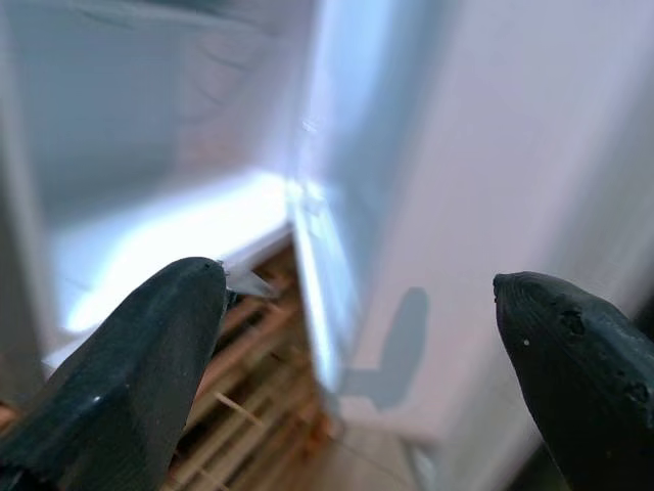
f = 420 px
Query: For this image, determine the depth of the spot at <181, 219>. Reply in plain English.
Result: Depth: 17.4 in.
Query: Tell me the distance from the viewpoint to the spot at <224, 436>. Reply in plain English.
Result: It's 19.2 in away.
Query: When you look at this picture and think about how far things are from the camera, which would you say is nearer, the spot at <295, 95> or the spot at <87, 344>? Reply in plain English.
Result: The spot at <87, 344>, I think.
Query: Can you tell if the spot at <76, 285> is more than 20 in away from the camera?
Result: No.
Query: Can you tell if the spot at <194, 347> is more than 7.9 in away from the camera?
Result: No.
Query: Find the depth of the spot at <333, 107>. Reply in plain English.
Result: Depth: 19.0 in.
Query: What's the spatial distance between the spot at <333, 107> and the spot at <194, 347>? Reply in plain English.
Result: Best guess: 17.3 in.
